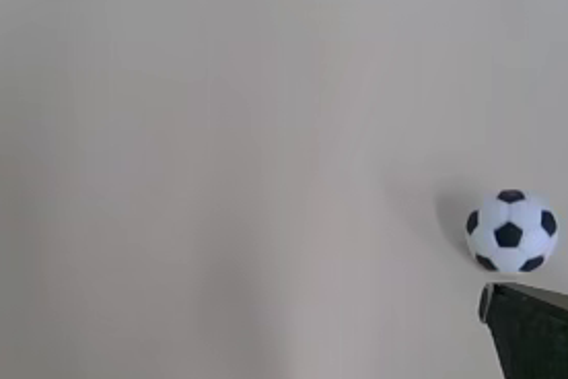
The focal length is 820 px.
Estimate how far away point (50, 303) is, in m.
0.18
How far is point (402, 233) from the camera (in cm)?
22.5
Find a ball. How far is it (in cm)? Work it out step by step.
Location: (513, 225)
Edge pixels: (468, 231), (558, 231)
Size in the image = 558 − 468 = 90 px
True size ≈ 2.3 cm
Depth = focal length × true size ÷ size in the image = 820 × 2.3 ÷ 90 = 21.0 cm
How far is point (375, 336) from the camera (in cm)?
19.9
